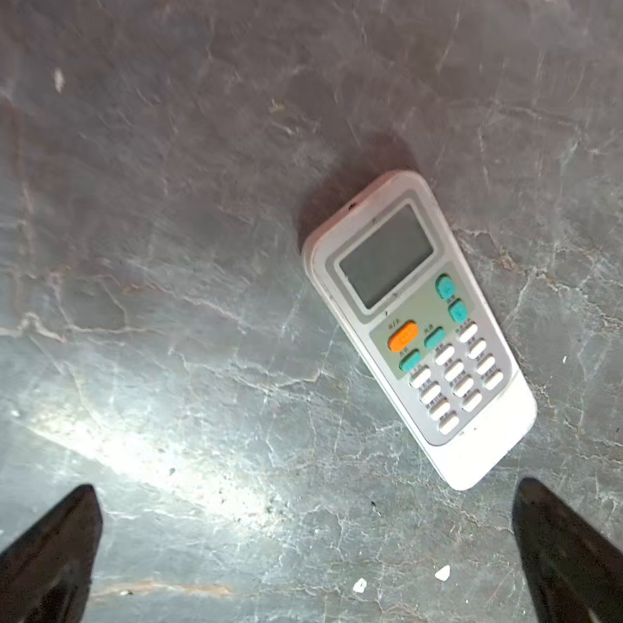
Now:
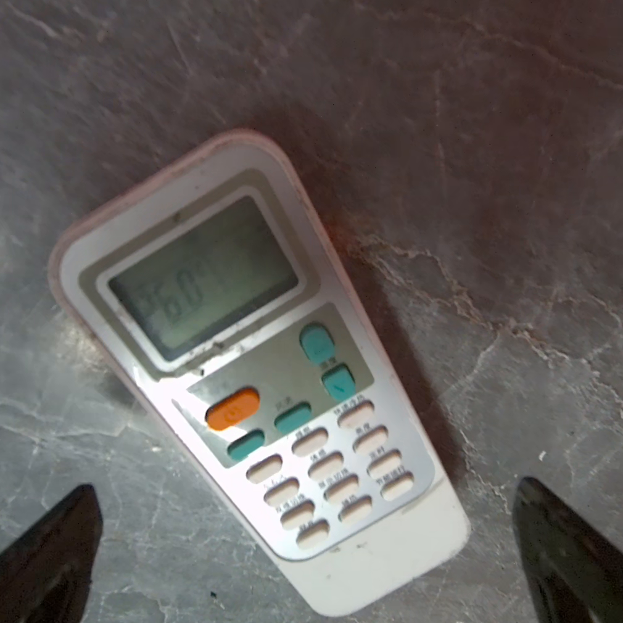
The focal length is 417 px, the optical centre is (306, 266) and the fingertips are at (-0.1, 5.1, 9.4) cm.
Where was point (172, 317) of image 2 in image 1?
[368, 281]
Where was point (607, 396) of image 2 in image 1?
[594, 311]
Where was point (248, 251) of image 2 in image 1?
[406, 236]
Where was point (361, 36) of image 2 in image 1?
[441, 114]
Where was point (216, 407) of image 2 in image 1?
[394, 335]
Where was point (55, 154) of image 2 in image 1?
[288, 198]
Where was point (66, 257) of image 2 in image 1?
[315, 250]
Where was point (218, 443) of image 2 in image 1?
[394, 361]
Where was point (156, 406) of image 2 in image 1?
[361, 339]
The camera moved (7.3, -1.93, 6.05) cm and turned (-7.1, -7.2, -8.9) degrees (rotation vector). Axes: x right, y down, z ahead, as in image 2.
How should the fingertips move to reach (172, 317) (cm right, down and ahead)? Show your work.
In image 1: (368, 281)
Lens distortion: small
Without the rotation = (368, 281) rotated by (7.1, 7.2, 8.9) degrees = (424, 243)
Shift in x = 424 - 172 = 252 px
Pixels from centre = 424 - 306 = 118 px
Depth = (focal length * move right - pixels from centre * move ahead) / shift = (417 * 7.3 - 118 * 6.05) / 252 = (3044.1 - 713.9) / 252 = 2330.2 / 252 = 9.2 cm
Right of the camera = (x - centre x) * depth / focal length = (172 - 306) * 9.2 / 417 = -3.0 cm
Down from the camera = (y - centre y) * depth / focal length = (317 - 266) * 9.2 / 417 = 1.1 cm
Offset = (right, down, depth) - fingertips = (-3.0, 1.1, 9.2) - (-0.1, 5.1, 9.4) = (-2.9, -4.0, -0.2) cm
Would closing now pinch that exact spot? no
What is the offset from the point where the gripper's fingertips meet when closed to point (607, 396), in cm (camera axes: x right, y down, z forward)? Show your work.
In image 1: (594, 311)
Lens distortion: small
Without the rotation = (594, 311) rotated by (7.1, 7.2, 8.9) degrees = (667, 313)
Shift in y = 313 - 396 = -83 px
Pixels from centre = 313 - 266 = 47 px
Depth = (focal length * move down - pixels from centre * move ahead) / shift = (417 * (-1.93) - 47 * 6.05) / (-83) = (-804.81 - 284.35) / (-83) = -1089.16 / (-83) = 13.1 cm
Right of the camera: about 9.5 cm
Down from the camera: about 3.8 cm
Offset = (right, down, depth) - fingertips = (9.5, 3.8, 13.1) - (-0.1, 5.1, 9.4) = (9.6, -1.3, 3.7) cm
Would closing now pinch that exact spot? no
